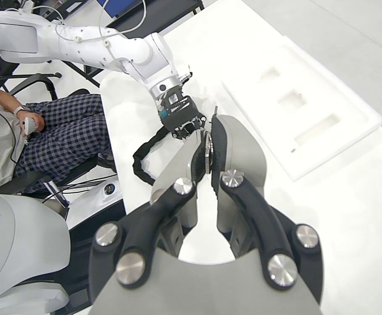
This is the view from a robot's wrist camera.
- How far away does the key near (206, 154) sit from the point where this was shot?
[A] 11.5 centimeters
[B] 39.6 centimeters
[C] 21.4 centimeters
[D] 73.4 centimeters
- A
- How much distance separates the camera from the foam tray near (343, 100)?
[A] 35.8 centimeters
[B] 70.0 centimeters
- A
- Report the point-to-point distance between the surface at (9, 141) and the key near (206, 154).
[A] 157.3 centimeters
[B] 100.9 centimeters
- B
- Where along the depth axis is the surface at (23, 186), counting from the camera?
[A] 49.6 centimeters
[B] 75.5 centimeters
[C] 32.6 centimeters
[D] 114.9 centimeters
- B
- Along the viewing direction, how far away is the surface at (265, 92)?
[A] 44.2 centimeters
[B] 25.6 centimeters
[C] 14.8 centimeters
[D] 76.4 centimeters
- A
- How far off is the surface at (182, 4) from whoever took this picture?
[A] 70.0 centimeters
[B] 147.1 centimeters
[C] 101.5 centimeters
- C
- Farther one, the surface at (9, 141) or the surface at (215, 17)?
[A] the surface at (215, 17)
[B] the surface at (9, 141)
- B
